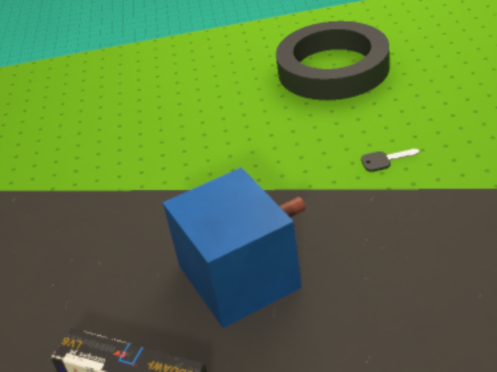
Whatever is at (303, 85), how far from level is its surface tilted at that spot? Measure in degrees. 90
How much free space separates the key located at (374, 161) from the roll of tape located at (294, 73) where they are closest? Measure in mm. 90
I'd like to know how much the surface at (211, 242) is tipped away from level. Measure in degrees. 0
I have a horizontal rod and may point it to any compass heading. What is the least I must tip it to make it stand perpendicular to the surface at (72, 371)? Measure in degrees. 0
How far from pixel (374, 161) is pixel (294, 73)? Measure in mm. 133
